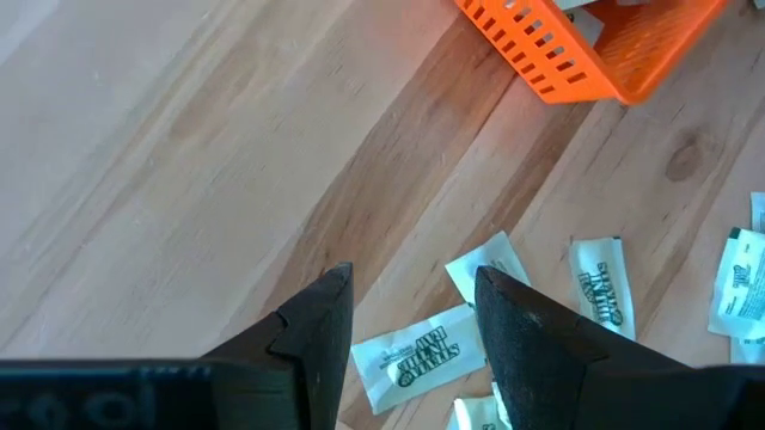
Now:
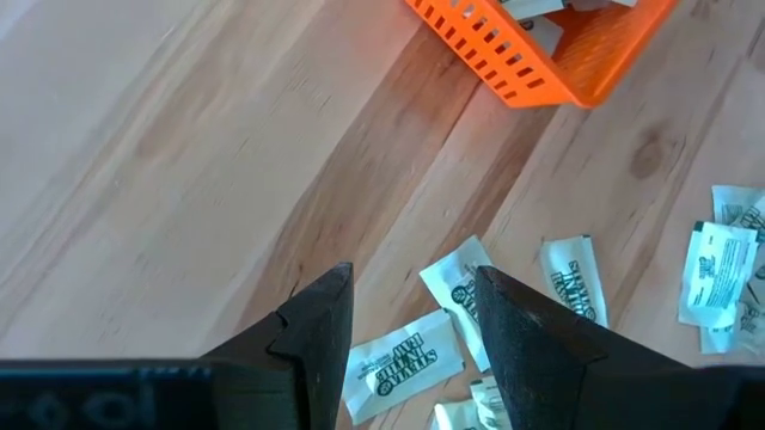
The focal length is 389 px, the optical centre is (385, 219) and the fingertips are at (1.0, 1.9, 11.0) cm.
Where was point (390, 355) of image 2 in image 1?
[412, 346]
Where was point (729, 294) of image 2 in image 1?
[763, 305]
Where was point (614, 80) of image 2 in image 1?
[660, 77]
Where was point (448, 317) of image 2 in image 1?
[472, 311]
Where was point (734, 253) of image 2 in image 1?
out of view
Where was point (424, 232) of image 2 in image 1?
[452, 225]
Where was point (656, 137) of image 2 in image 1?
[694, 140]
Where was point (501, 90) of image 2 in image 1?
[537, 84]
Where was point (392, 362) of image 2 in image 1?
[415, 353]
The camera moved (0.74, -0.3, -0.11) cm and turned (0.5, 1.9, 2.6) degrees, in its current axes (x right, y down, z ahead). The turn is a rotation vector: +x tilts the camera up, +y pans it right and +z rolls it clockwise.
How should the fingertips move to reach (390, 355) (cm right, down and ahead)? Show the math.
Same point in image 1: (412, 346)
Lens distortion: small
Without the rotation = (412, 346) rotated by (-0.5, -1.9, -2.6) degrees = (405, 348)
Shift in x = 405 - 390 = 15 px
Pixels from centre = 405 - 385 = 20 px
Depth = (focal length * move right - pixels from centre * move ahead) / shift = (389 * 0.74 - 20 * (-0.11)) / 15 = (287.86 - (-2.2)) / 15 = 290.06 / 15 = 19.3 cm
Right of the camera = (x - centre x) * depth / focal length = (390 - 385) * 19.3 / 389 = 0.2 cm
Down from the camera = (y - centre y) * depth / focal length = (355 - 219) * 19.3 / 389 = 6.7 cm
Offset = (right, down, depth) - fingertips = (0.2, 6.7, 19.3) - (1.0, 1.9, 11.0) = (-0.8, 4.8, 8.3) cm
Is that point where the fingertips would close? no
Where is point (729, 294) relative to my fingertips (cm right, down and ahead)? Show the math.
Same point in image 1: (763, 305)
Lens distortion: small
Without the rotation = (763, 305) rotated by (-0.5, -1.9, -2.6) degrees = (743, 289)
Shift in x = 743 - 729 = 14 px
Pixels from centre = 743 - 385 = 358 px
Depth = (focal length * move right - pixels from centre * move ahead) / shift = (389 * 0.74 - 358 * (-0.11)) / 14 = (287.86 - (-39.38)) / 14 = 327.24 / 14 = 23.4 cm
Right of the camera ~ 21.1 cm
Down from the camera ~ 4.6 cm
Offset = (right, down, depth) - fingertips = (21.1, 4.6, 23.4) - (1.0, 1.9, 11.0) = (20.1, 2.7, 12.4) cm
Is that point where the fingertips would close? no
